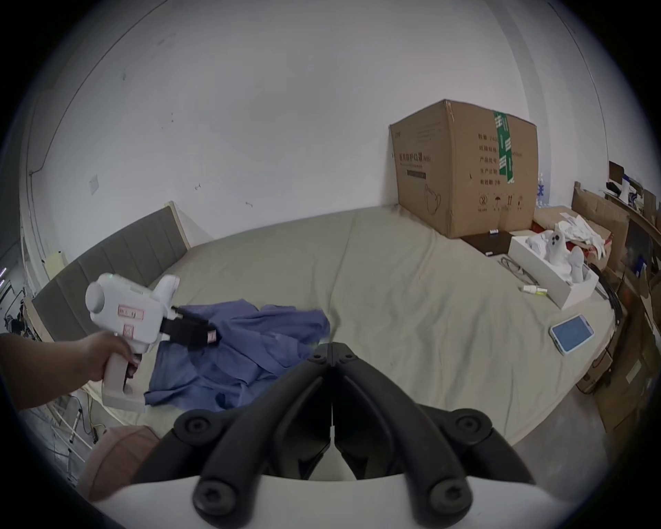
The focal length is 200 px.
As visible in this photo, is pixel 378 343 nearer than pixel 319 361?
No

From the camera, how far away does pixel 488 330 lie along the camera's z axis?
0.916 ft

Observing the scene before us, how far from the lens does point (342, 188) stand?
1111 mm

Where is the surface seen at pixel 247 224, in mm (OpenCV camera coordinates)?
(-540, -265, 1188)

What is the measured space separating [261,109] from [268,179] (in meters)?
0.443

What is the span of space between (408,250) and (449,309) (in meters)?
0.282

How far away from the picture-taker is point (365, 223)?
0.894 m

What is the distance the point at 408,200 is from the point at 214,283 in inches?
39.54

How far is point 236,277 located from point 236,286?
0.061 meters

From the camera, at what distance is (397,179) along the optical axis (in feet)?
3.481

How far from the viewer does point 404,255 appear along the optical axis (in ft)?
1.886

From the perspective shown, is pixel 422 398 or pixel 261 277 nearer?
pixel 422 398

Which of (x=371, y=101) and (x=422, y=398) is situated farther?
(x=371, y=101)

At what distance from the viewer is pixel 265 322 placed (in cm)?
34.6

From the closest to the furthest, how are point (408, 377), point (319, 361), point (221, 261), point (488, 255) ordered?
1. point (319, 361)
2. point (408, 377)
3. point (488, 255)
4. point (221, 261)

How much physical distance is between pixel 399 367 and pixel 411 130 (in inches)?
36.50

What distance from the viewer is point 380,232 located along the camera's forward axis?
0.760 metres

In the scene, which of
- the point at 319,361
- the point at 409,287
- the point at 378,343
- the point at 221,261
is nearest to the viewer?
the point at 319,361

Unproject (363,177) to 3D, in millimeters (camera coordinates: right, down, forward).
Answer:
(198, -519, 1084)

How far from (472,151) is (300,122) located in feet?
2.913

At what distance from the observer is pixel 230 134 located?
0.906 meters

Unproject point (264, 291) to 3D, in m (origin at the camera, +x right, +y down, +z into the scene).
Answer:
(-0.186, 0.076, 0.530)

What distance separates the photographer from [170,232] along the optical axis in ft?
3.329
